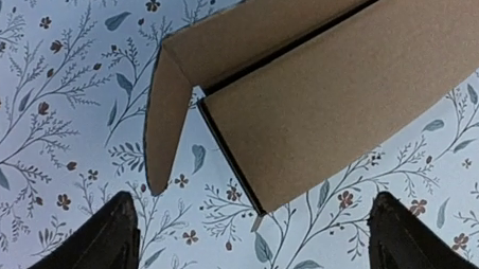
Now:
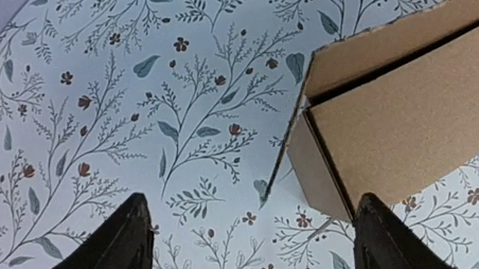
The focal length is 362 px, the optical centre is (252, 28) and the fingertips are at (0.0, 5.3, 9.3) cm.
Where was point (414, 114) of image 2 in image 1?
[317, 96]
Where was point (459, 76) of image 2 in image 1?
[366, 51]
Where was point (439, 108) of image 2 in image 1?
[345, 87]
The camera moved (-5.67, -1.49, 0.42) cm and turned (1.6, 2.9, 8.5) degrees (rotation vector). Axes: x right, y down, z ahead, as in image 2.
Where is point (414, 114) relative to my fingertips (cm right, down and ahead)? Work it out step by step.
In image 1: (317, 96)
Lens distortion: too large to triangulate
Estimated depth ~ 16.0 cm
Right of the camera ~ 7.9 cm
Down from the camera ~ 4.2 cm
From the fingertips = (right, down, depth) - fingertips = (7.9, 4.2, 16.0) - (0.0, 5.3, 9.3) = (7.9, -1.1, 6.7) cm
Would the fingertips close on that exact spot? no
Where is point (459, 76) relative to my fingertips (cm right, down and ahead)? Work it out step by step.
In image 1: (366, 51)
Lens distortion: too large to triangulate
Estimated depth ~ 16.3 cm
Right of the camera ~ 10.6 cm
Down from the camera ~ 2.5 cm
From the fingertips = (right, down, depth) - fingertips = (10.6, 2.5, 16.3) - (0.0, 5.3, 9.3) = (10.6, -2.8, 7.0) cm
Would the fingertips close on that exact spot? no
